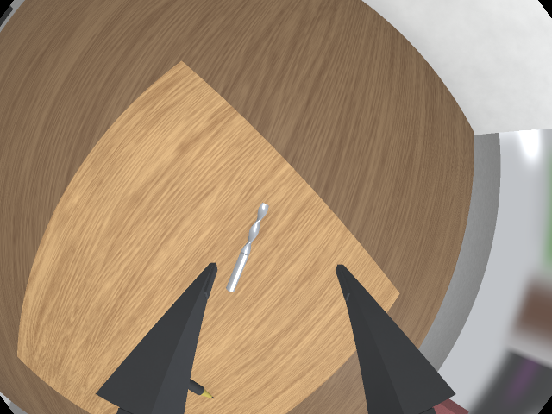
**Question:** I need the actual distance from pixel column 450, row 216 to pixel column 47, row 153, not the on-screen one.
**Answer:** 0.604 m

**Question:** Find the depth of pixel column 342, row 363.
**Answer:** 0.239 m

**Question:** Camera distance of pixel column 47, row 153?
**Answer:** 0.107 m

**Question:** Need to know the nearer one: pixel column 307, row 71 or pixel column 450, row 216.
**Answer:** Pixel column 307, row 71

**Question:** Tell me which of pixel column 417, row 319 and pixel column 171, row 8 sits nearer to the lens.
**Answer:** Pixel column 171, row 8

